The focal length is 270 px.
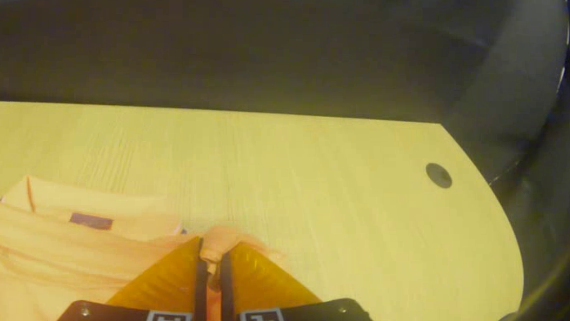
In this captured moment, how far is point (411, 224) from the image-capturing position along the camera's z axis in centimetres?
28.0

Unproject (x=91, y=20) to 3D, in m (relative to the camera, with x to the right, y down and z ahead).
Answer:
(-0.191, -0.163, 0.183)

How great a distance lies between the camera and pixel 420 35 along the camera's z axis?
30.3 cm

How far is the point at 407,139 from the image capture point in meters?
0.412

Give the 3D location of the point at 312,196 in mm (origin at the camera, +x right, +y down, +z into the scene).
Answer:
(30, 42, 274)

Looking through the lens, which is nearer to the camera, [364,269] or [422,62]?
[364,269]

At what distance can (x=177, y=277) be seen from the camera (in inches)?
3.89

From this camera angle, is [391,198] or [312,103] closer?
[391,198]

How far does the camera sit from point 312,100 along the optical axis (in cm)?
35.8

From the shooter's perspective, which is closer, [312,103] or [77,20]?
[77,20]

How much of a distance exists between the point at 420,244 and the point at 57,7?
0.492 m

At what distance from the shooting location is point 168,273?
101 millimetres

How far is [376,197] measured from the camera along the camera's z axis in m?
0.298

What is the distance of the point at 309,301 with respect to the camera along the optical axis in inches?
3.61

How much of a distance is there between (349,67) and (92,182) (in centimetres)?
33.6

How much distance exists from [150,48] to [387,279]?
0.364m

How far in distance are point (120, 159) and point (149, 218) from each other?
8.5 centimetres
